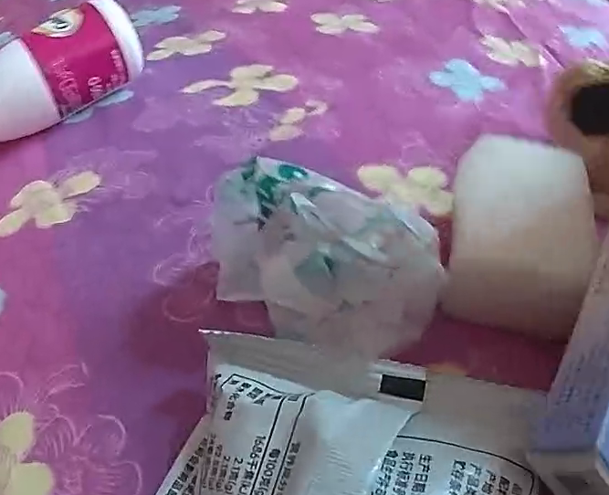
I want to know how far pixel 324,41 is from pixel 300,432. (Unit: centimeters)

Taking depth into account, pixel 324,41 and pixel 300,432 are 24 centimeters apart.

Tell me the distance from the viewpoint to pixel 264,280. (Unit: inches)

The camera is separated from pixel 264,280 by 6 inches.

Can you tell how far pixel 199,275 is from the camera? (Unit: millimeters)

The z-distance from the camera to pixel 199,275 is 174 millimeters.

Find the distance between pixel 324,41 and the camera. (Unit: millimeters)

From where the picture was taken, pixel 324,41 is about 300 millimeters away.

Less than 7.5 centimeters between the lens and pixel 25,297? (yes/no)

No.

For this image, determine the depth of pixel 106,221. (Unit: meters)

Pixel 106,221 has a depth from the camera of 0.20 meters.

